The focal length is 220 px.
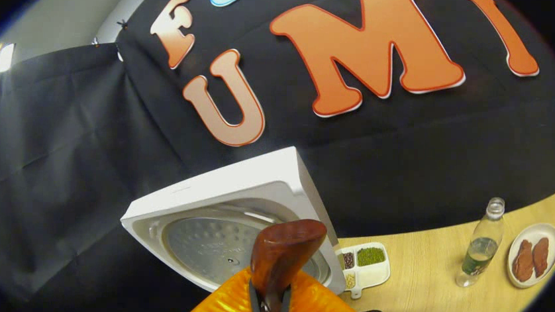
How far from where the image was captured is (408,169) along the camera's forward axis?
17.19 inches

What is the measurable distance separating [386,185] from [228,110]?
1.555 ft

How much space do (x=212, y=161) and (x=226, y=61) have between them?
1.172ft

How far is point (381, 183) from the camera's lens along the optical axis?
48.1 cm

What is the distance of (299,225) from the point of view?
9.1cm

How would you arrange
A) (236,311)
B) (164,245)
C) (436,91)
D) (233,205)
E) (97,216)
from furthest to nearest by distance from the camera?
(97,216), (436,91), (164,245), (233,205), (236,311)

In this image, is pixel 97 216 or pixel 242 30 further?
pixel 97 216

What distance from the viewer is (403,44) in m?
0.328

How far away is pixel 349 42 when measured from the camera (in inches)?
14.73

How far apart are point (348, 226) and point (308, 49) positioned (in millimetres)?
543

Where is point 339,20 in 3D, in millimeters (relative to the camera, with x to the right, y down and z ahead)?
(137, -333, 357)

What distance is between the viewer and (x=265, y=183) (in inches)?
5.09

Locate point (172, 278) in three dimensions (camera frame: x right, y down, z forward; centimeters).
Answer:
(-44.5, 58.8, 68.2)

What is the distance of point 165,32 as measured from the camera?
540 millimetres

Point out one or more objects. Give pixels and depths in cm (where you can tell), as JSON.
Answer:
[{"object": "raised lid", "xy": [232, 228], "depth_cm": 16.9}, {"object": "clear bottle", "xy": [479, 252]}]

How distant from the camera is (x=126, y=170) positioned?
69.2 cm

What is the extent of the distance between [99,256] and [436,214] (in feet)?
3.619

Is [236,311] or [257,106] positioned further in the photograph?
[257,106]
